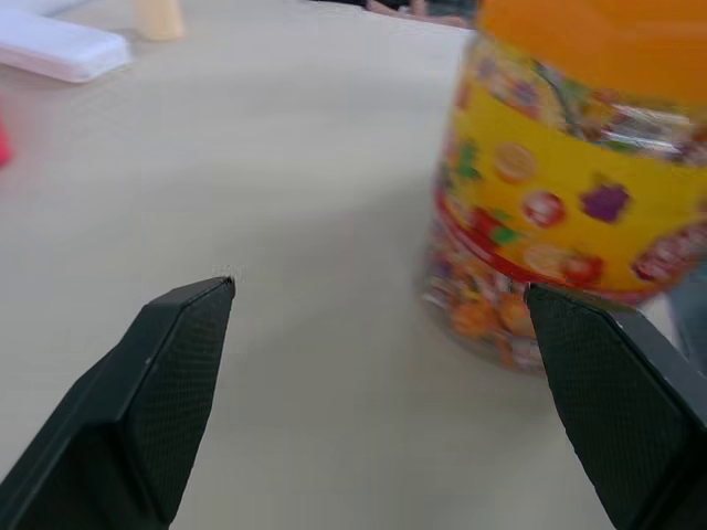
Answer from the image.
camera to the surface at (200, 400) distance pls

about 7.8 centimeters

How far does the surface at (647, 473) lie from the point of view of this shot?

about 6.1 centimeters

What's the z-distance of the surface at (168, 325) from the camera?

about 7.0 centimeters

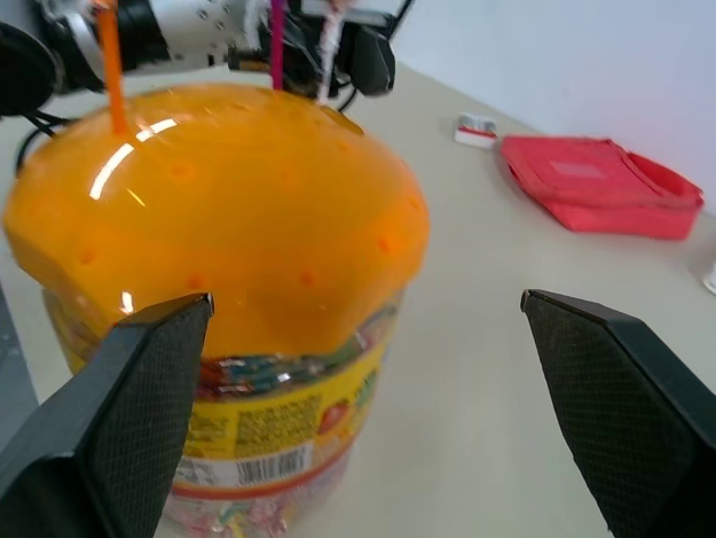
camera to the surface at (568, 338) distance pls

about 8.5 centimeters

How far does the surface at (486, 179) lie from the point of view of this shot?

about 59.2 centimeters

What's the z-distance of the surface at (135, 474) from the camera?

about 6.3 centimeters

